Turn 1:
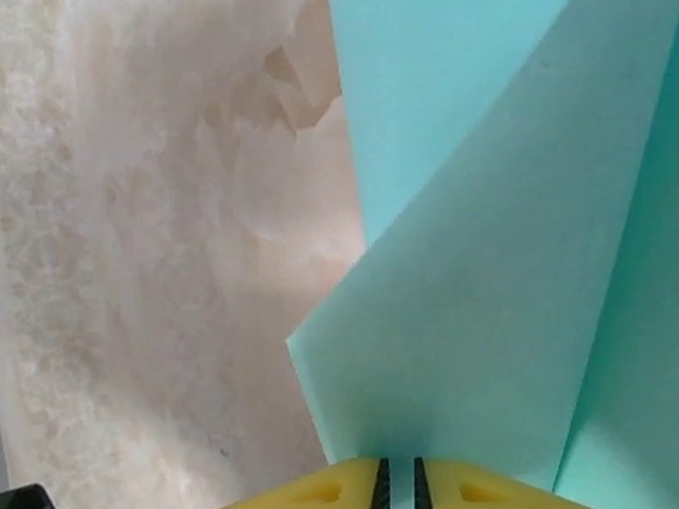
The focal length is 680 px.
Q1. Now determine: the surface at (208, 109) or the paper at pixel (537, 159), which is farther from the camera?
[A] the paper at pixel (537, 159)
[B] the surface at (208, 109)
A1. [B] the surface at (208, 109)

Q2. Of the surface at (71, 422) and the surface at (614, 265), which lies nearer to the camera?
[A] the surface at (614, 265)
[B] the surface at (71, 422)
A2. [A] the surface at (614, 265)

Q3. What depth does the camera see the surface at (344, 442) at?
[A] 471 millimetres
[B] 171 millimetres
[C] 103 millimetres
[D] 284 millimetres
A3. [C] 103 millimetres

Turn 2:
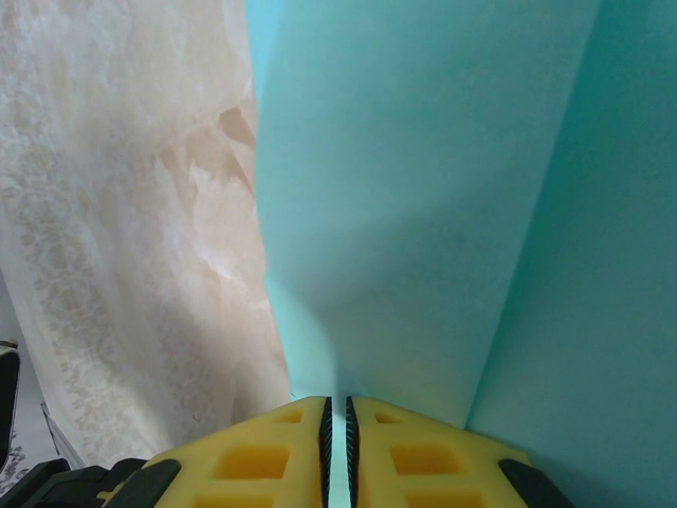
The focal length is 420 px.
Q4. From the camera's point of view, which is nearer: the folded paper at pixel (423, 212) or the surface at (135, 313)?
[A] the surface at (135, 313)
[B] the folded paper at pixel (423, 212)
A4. [B] the folded paper at pixel (423, 212)

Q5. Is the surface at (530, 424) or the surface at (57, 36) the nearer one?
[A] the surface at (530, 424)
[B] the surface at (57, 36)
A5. [A] the surface at (530, 424)

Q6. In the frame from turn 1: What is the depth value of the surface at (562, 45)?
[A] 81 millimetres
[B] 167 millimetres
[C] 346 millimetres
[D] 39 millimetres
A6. [A] 81 millimetres

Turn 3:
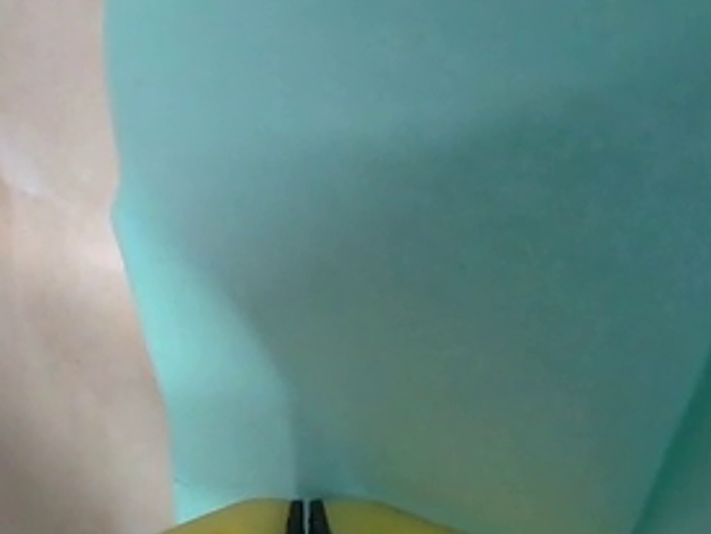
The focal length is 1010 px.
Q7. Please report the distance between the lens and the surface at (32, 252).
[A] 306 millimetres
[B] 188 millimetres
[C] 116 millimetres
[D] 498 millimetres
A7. [C] 116 millimetres

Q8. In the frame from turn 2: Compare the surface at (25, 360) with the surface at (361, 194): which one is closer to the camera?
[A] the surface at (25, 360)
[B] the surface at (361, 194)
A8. [B] the surface at (361, 194)

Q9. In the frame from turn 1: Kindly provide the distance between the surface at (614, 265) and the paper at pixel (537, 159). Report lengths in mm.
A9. 22 millimetres

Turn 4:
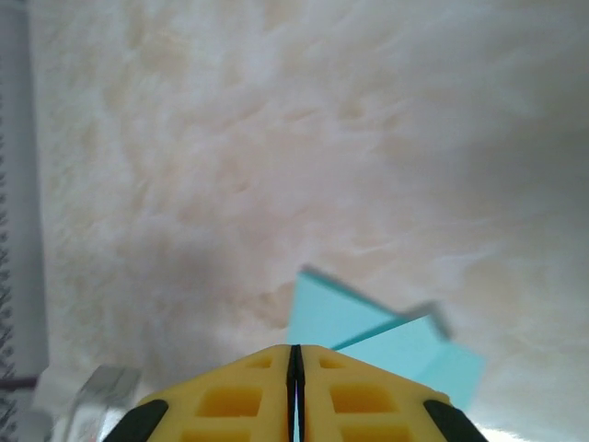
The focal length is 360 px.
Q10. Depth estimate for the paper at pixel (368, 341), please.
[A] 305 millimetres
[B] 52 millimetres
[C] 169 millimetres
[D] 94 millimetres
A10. [C] 169 millimetres

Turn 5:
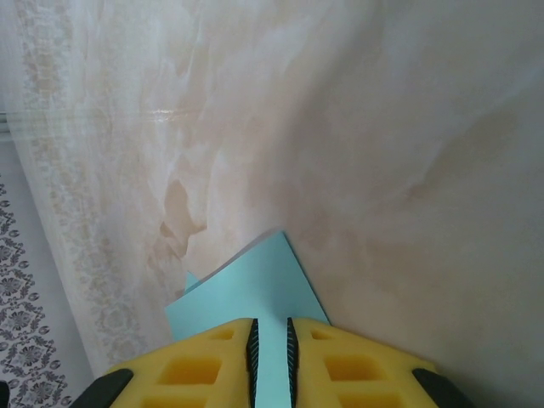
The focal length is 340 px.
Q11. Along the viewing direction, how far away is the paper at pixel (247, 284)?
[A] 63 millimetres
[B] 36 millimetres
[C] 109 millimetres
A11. [C] 109 millimetres

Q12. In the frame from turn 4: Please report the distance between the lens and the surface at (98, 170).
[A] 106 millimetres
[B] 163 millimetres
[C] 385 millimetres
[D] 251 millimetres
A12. [C] 385 millimetres

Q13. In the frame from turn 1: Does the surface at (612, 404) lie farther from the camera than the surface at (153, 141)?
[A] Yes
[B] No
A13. [B] No

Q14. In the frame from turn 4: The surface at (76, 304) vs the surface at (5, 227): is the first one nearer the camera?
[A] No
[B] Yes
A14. [B] Yes

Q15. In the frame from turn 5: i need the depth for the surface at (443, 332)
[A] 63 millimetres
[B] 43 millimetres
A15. [A] 63 millimetres

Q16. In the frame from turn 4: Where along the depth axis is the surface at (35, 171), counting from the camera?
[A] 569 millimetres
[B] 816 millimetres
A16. [A] 569 millimetres

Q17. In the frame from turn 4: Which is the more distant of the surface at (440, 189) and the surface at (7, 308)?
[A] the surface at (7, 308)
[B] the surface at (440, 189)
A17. [A] the surface at (7, 308)

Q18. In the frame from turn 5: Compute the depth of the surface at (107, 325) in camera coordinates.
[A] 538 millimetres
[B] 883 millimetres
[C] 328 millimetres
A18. [C] 328 millimetres

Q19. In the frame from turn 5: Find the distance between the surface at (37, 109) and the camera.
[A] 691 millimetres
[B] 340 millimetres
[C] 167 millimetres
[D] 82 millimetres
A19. [B] 340 millimetres

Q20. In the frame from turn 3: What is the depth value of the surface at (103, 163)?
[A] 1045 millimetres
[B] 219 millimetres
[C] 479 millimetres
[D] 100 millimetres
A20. [D] 100 millimetres

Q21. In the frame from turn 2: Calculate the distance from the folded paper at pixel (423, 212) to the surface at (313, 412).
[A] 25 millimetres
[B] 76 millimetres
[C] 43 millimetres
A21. [C] 43 millimetres

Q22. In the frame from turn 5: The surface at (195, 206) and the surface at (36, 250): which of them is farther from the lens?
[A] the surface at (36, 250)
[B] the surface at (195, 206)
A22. [A] the surface at (36, 250)

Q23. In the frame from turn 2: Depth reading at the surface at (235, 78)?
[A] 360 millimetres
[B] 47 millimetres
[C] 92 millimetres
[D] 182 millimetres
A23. [C] 92 millimetres

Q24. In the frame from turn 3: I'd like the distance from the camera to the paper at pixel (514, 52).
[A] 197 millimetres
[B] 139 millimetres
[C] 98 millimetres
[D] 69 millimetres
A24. [D] 69 millimetres

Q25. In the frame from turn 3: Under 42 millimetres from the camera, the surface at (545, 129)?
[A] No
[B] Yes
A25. [A] No

